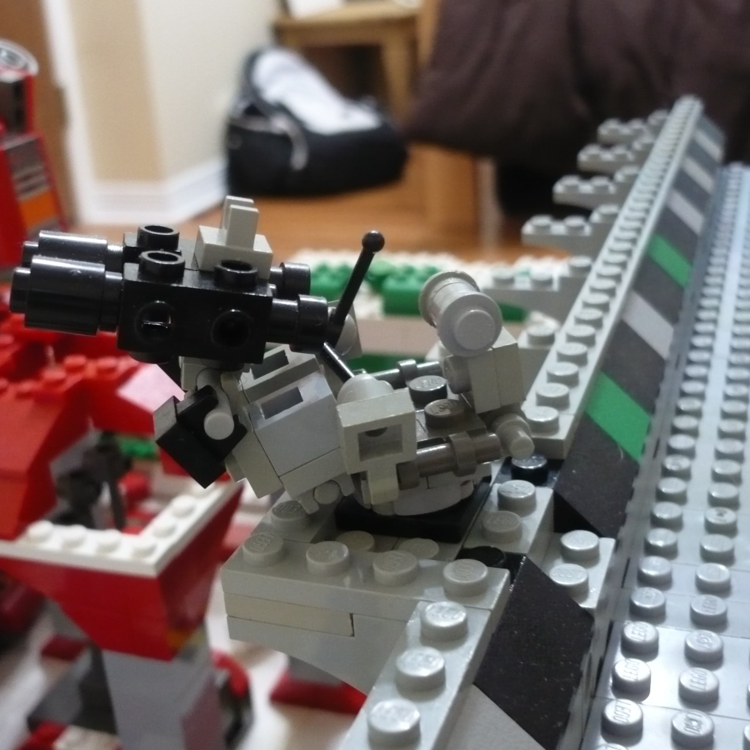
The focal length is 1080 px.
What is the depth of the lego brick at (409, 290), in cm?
37.8
